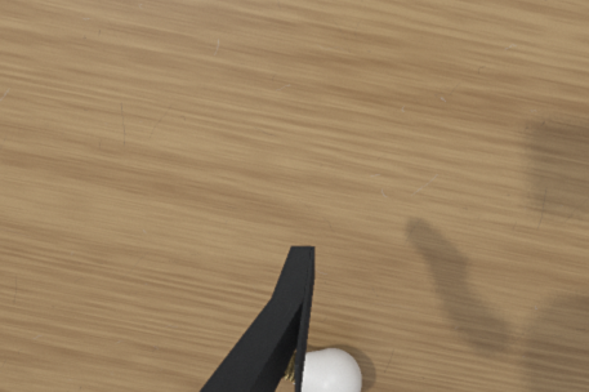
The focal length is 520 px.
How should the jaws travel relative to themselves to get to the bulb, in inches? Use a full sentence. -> I can touch the bulb with my fingertips by moving 1.5 inches left, 3.9 inches down and 2.6 inches forward.
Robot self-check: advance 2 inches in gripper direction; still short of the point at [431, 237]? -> yes
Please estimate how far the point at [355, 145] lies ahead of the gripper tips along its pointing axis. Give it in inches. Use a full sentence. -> Along where the gripper points, the separation between its tips and the point at [355, 145] is 3.5 inches.
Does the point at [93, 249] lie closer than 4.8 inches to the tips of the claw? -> no
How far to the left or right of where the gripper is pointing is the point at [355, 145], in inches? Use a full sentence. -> Centering the tool tip on the point at [355, 145] calls for a sideways translation of 1.1 inches left.
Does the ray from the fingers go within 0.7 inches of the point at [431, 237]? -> no
